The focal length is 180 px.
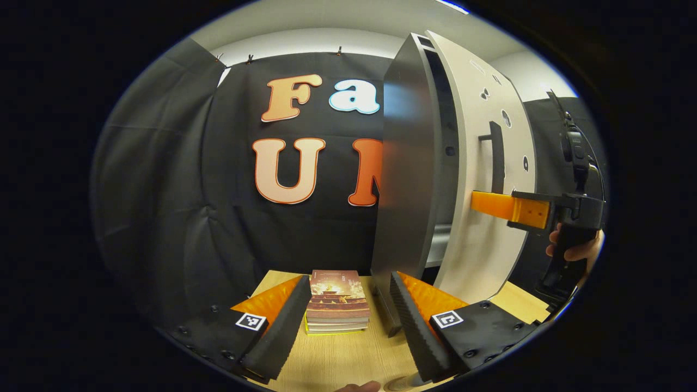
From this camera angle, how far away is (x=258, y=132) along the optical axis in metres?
0.650

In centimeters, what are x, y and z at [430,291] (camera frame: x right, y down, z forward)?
(6.3, 8.1, 10.2)

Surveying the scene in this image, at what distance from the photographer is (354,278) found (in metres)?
0.534

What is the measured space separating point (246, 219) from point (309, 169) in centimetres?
39.6

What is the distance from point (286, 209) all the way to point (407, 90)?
653mm

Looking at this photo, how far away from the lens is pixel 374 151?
26.46 inches

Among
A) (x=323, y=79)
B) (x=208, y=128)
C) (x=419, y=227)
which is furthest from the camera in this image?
(x=323, y=79)

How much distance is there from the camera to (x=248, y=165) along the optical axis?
0.673m

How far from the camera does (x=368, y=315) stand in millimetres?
343

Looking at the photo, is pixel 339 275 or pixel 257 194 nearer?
pixel 339 275

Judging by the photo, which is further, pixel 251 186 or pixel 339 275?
pixel 251 186

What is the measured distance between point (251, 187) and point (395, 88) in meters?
0.711

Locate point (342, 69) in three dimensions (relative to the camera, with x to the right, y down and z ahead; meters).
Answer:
(-0.030, -0.755, 0.661)

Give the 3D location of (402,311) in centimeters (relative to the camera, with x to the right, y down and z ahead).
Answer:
(3.9, 9.1, 9.3)

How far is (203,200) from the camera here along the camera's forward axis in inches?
22.38

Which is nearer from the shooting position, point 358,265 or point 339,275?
point 339,275

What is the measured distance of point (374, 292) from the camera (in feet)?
1.920

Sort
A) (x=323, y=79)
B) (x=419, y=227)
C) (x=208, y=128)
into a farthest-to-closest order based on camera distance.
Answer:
(x=323, y=79) > (x=208, y=128) > (x=419, y=227)

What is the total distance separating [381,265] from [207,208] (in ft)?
2.487

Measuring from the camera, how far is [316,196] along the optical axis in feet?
2.273

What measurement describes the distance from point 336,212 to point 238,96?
32.29 inches

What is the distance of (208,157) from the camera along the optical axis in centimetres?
56.0

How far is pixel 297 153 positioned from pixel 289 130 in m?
0.126
